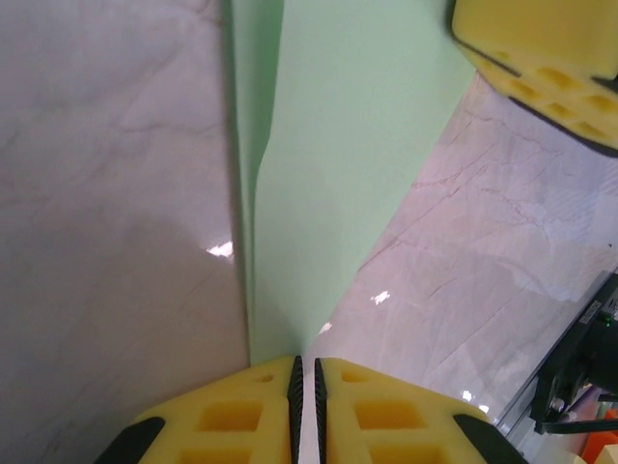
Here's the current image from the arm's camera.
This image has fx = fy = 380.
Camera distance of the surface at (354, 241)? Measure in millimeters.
96

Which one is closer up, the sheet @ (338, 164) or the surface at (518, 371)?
sheet @ (338, 164)

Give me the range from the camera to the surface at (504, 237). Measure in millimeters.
164

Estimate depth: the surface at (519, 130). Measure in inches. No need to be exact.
6

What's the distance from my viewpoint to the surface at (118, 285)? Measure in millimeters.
60

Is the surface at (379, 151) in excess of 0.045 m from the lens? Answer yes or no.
Yes

